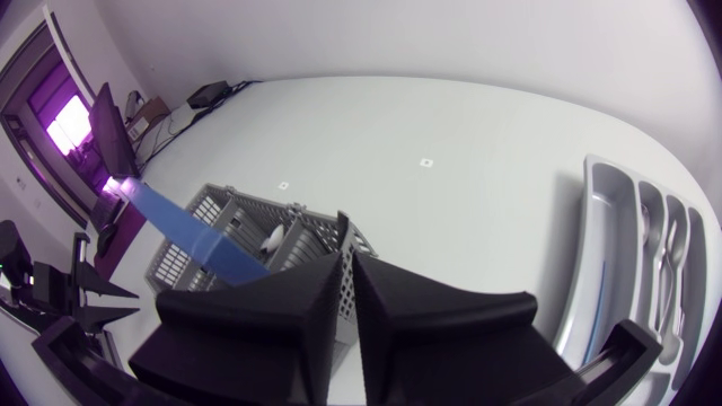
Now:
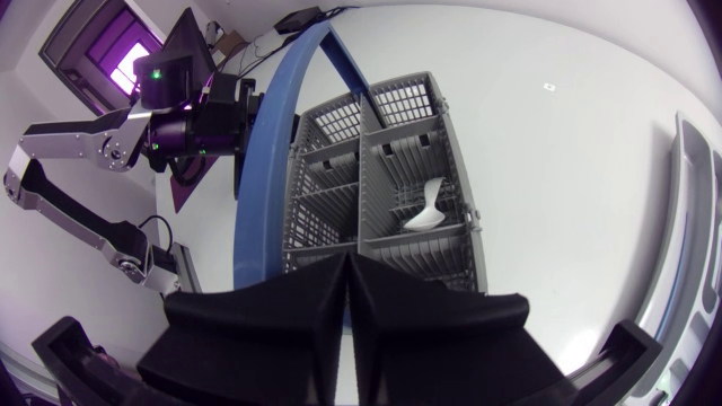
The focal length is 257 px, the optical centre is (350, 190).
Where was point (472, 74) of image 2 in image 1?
[344, 160]
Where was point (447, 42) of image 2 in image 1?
[328, 122]
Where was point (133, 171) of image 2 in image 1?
[67, 238]
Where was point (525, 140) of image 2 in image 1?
[389, 232]
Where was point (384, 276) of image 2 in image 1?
on the gripper
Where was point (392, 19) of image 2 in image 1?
[285, 97]
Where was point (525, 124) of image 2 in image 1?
[391, 213]
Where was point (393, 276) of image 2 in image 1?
on the gripper
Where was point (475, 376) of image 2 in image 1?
on the gripper
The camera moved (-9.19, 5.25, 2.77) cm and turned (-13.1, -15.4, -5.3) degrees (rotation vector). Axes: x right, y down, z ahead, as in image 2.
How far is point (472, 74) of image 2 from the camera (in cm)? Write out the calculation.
Match in image 1: (344, 160)
Lens distortion: too large to triangulate
Estimated depth ≈ 35.8 cm
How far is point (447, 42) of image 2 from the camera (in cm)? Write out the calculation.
Match in image 1: (328, 122)
Lens distortion: too large to triangulate
Estimated depth ≈ 43.3 cm
